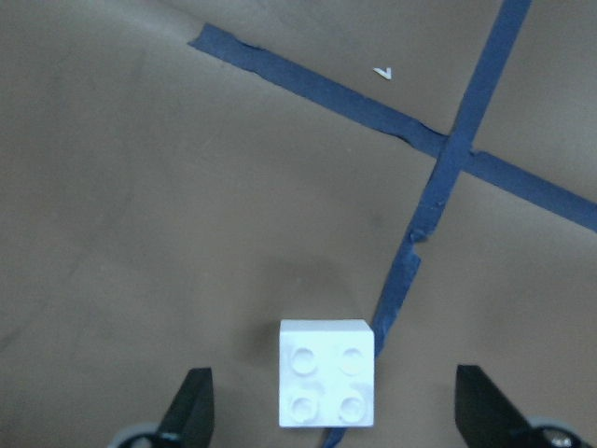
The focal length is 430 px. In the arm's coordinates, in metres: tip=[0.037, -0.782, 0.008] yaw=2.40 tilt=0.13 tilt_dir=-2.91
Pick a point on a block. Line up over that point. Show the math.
Block: at (326, 355)
Spot straight below the gripper: (332, 380)
Gap right in the picture ~ -0.004 m
Gap up in the picture ~ 0.014 m
Picture right, in the arm's axes = (cos(yaw), sin(yaw)) = (cos(2.40), sin(2.40)) = (-0.737, 0.675)
Picture up, in the arm's axes = (-sin(yaw), cos(yaw)) = (-0.675, -0.737)
Move = gap right * picture right + gap up * picture up = -0.004 * (-0.737, 0.675) + 0.014 * (-0.675, -0.737) = (-0.007, -0.013) m
Goal = tip + move = (0.037, -0.782) + (-0.007, -0.013) = (0.030, -0.795) m
Length of the move = sqrt((-0.007)**2 + (-0.013)**2) = 0.015 m
Lined up before moving (within 0.02 m)? 0.015 < 0.02, so yes
